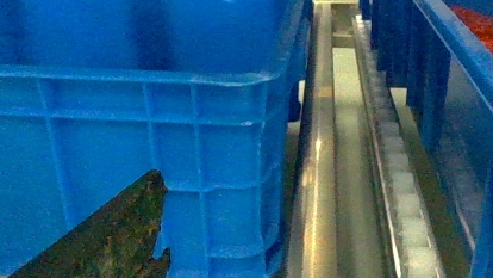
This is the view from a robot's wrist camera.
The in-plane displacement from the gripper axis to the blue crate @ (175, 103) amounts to 90 millimetres to the left and 83 millimetres down.
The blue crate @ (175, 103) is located 200 millimetres from the end effector's fingertips.
